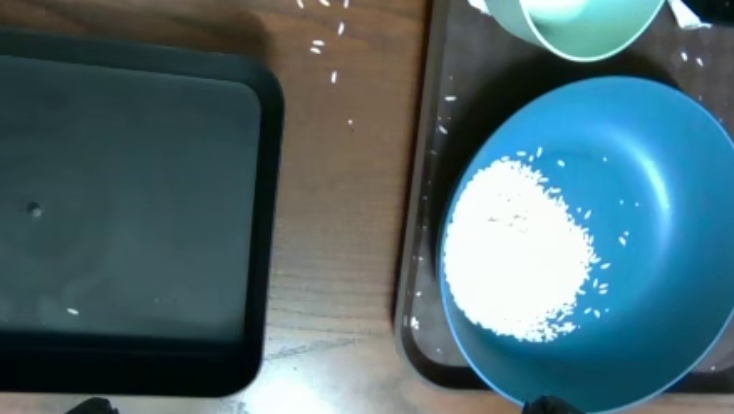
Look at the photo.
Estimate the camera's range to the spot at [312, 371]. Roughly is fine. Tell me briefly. About 343 mm from the camera.
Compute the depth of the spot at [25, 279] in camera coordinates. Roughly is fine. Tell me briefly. The spot at [25, 279] sits about 291 mm away.
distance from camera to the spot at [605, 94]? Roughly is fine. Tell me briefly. Roughly 325 mm from the viewpoint.
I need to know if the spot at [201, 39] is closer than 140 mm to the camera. No
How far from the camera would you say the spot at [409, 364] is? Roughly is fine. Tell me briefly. The camera is 351 mm from the spot at [409, 364].
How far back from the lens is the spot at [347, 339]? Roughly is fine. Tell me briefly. Approximately 346 mm.
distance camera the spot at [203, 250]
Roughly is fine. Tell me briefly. Estimated at 315 mm.
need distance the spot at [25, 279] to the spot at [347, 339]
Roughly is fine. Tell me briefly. approx 195 mm
